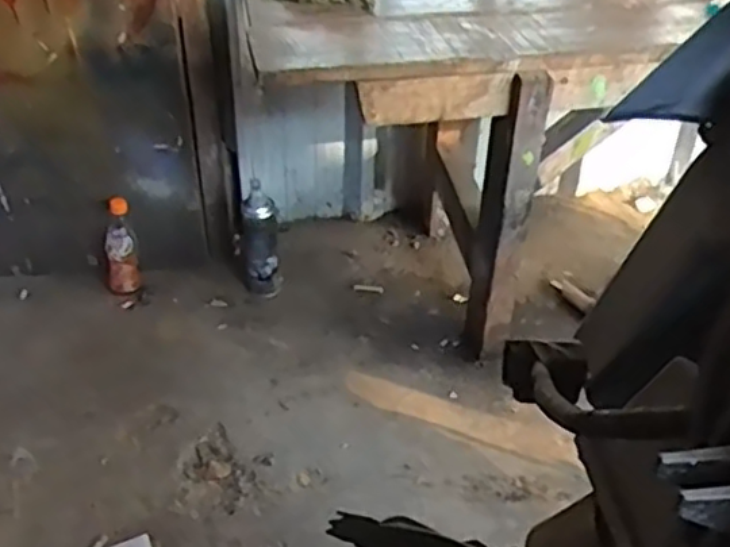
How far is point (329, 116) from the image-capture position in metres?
1.580

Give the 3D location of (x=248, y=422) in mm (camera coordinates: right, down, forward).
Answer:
(-197, 251, 1349)

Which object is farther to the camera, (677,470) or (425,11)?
(425,11)

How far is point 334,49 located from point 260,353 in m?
0.545

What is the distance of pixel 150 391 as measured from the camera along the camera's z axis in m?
1.444

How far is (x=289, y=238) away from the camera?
1783mm

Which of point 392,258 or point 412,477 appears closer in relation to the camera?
point 412,477

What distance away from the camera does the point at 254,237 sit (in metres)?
1.526

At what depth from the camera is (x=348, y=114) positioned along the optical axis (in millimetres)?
1611

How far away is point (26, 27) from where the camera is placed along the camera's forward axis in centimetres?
133.2

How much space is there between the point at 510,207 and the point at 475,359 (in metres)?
0.345

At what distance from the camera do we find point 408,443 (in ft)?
4.324

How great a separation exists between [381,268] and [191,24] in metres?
0.622

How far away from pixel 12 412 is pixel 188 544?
1.517 ft

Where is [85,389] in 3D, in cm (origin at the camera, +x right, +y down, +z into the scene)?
(-51.0, 21.2, 145.3)

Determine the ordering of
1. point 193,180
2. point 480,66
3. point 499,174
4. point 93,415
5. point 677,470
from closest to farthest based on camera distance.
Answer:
1. point 677,470
2. point 480,66
3. point 499,174
4. point 93,415
5. point 193,180

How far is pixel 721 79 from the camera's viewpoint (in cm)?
36.1

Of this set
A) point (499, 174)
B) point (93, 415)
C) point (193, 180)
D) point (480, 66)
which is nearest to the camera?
point (480, 66)

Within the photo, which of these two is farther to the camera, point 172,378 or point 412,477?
point 172,378

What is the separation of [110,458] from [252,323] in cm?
40.0

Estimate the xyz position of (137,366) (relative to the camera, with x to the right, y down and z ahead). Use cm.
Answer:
(-42.7, 17.5, 149.7)

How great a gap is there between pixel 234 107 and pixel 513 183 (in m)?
0.585

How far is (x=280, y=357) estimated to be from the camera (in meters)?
1.469
